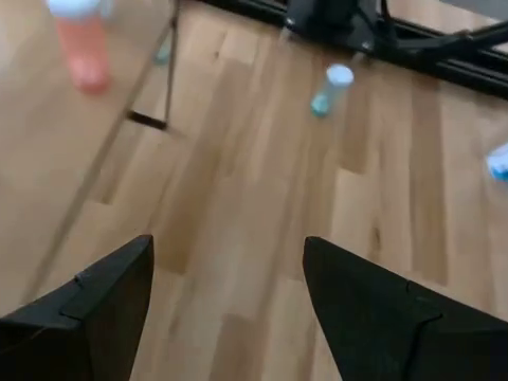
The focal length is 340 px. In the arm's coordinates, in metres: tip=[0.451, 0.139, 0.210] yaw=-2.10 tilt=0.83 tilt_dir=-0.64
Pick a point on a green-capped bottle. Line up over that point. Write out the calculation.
Green-capped bottle: at (328, 90)
Where the gripper would land: (188, 328)
Error right in the image ≈ 0.155 m
Error up in the image ≈ 0.254 m
Image right, in the arm's axes = (cos(yaw), sin(yaw)) = (cos(-2.10), sin(-2.10)) = (-0.505, -0.863)
Image up, in the arm's axes = (-sin(yaw), cos(yaw)) = (0.863, -0.505)
Move = error right × image right + error up × image up = 0.155 × (-0.505, -0.863) + 0.254 × (0.863, -0.505) = (0.141, -0.262) m
Target = tip + move = (0.451, 0.139) + (0.141, -0.262) = (0.592, -0.123) m
Distance to move = √(0.141² + (-0.262)²) = 0.298 m
Already lined up (within 0.02 m)? 0.298 ≥ 0.02, so no
